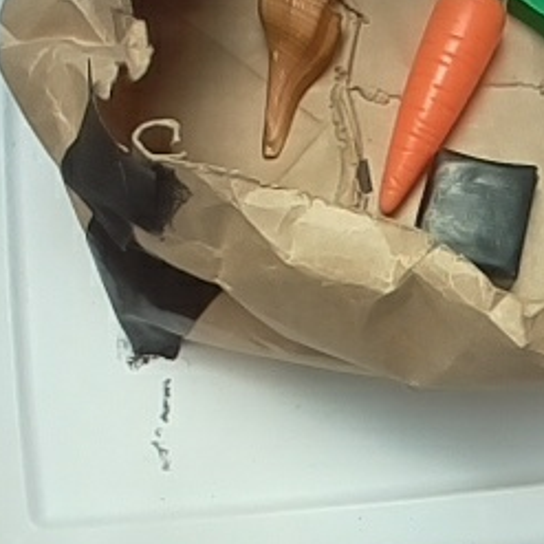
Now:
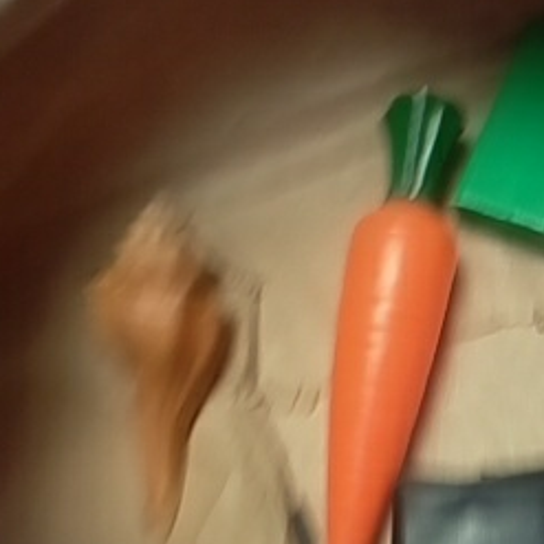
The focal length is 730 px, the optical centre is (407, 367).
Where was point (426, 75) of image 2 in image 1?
out of view
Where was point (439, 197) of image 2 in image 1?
out of view
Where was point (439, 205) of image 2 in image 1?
out of view
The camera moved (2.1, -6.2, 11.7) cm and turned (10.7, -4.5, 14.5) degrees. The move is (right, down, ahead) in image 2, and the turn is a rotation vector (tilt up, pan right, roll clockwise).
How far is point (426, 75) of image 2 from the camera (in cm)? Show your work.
In image 1: out of view, so can't triangulate
Depth ≈ 23.1 cm
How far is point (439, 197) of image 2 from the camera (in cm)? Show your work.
In image 1: out of view, so can't triangulate
Depth ≈ 21.7 cm
